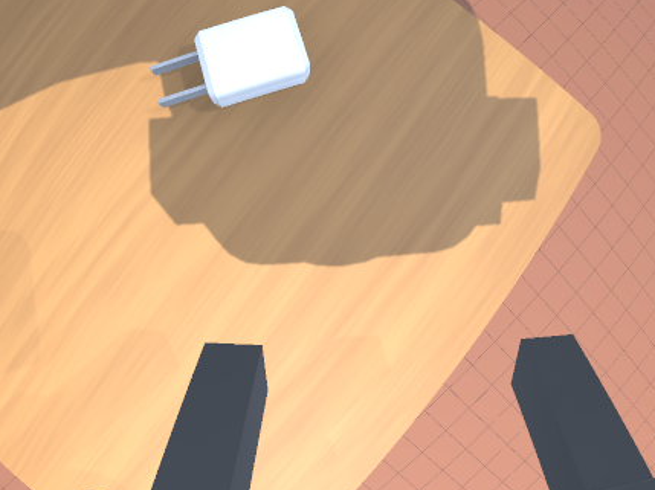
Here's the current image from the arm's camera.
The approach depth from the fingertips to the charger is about three inches.
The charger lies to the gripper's left.
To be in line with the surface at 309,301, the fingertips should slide one inch to the left.
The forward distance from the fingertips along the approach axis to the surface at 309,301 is two inches.
